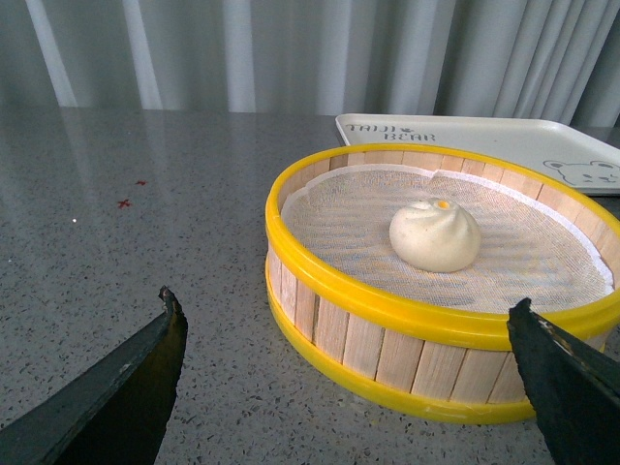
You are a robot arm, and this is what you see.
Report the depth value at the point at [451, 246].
~0.237 m.

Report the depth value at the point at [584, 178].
~0.483 m.

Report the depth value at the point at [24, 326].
~0.234 m.

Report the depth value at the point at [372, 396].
~0.197 m.

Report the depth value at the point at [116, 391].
~0.069 m.

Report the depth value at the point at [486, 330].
~0.158 m.

